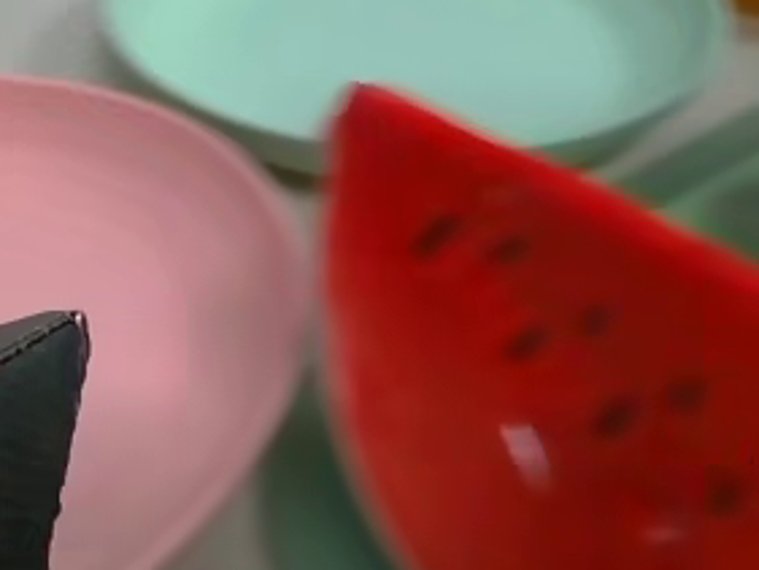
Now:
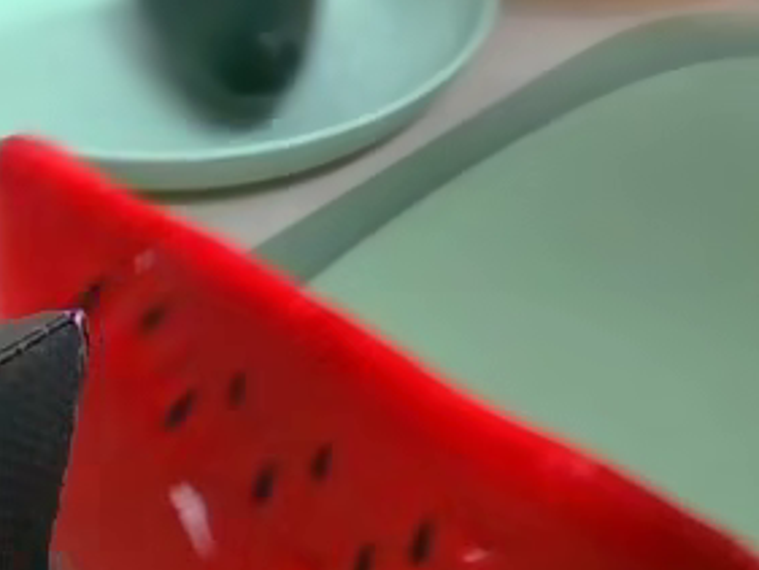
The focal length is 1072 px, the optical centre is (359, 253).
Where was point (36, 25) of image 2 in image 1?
[279, 34]
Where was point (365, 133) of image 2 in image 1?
[609, 137]
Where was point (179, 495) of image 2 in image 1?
[520, 418]
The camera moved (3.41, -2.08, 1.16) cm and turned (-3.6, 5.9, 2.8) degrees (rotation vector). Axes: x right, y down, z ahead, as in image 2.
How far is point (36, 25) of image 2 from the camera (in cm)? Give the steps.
In image 1: (279, 34)
Lens distortion: small
Without the rotation = (279, 34) rotated by (3.6, -5.9, -2.8) degrees = (152, -34)
Disparity in x = 152 - 36 = 116 px
Pixels from centre = 152 - 359 = -207 px
Depth = (focal length × move right - pixels from centre × move ahead) / disparity = (1072 × 3.41 - (-207) × 1.16) / 116 = (3655.52 - (-240.12)) / 116 = 3895.64 / 116 = 33.6 cm
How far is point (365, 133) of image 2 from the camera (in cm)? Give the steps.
In image 1: (609, 137)
Lens distortion: small
Without the rotation = (609, 137) rotated by (3.6, -5.9, -2.8) degrees = (489, 62)
Disparity in x = 489 - 365 = 124 px
Pixels from centre = 489 - 359 = 130 px
Depth = (focal length × move right - pixels from centre × move ahead) / disparity = (1072 × 3.41 - 130 × 1.16) / 124 = (3655.52 - 150.8) / 124 = 3504.72 / 124 = 28.3 cm
